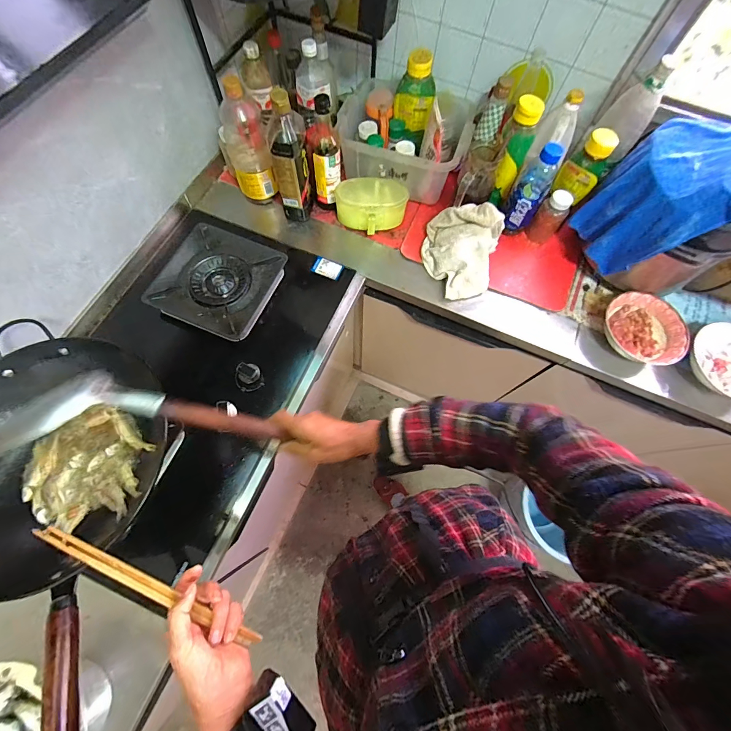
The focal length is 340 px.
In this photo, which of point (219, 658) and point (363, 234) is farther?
point (363, 234)

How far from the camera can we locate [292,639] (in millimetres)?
1085

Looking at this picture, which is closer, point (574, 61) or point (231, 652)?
point (231, 652)

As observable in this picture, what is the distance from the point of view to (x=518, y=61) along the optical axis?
707 millimetres

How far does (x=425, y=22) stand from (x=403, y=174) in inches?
11.55

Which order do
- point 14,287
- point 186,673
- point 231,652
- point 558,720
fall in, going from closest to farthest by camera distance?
point 558,720 < point 186,673 < point 231,652 < point 14,287

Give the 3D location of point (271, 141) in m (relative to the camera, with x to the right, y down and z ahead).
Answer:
(-0.181, -0.435, 0.664)

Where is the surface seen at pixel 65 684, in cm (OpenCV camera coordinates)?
(-32.1, 34.1, 36.6)

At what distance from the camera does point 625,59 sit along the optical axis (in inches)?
25.18

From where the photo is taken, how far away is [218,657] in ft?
1.064

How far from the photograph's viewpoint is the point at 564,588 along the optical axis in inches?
8.75

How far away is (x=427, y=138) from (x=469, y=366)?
0.767 metres

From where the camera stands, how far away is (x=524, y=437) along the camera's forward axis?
36.9 cm

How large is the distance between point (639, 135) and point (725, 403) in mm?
556

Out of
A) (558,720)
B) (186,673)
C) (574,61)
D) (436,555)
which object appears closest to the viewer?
(558,720)

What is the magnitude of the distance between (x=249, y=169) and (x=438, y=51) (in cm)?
49.2

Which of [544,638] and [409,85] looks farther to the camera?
[409,85]

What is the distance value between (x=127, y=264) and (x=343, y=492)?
0.963 metres

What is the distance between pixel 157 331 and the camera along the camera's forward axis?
80.0 cm

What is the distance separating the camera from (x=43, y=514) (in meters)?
0.517

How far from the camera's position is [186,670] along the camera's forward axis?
306 millimetres

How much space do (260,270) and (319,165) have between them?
25.8 cm

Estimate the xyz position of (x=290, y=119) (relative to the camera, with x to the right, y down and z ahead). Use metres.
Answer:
(-0.139, -0.458, 0.637)
